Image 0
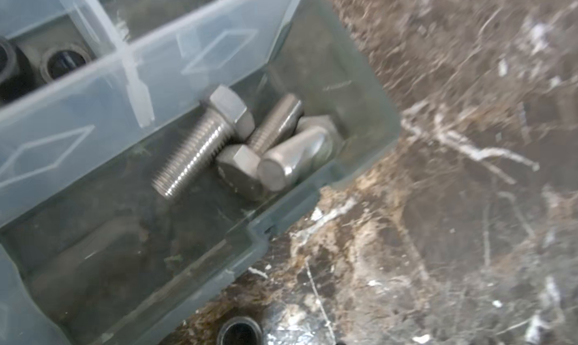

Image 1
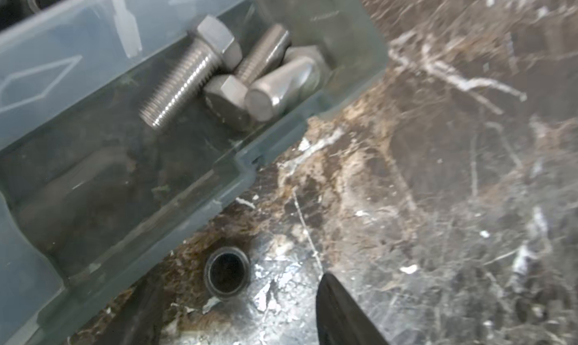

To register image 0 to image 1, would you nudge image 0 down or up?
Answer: up
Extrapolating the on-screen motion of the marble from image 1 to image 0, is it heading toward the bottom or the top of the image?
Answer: the bottom
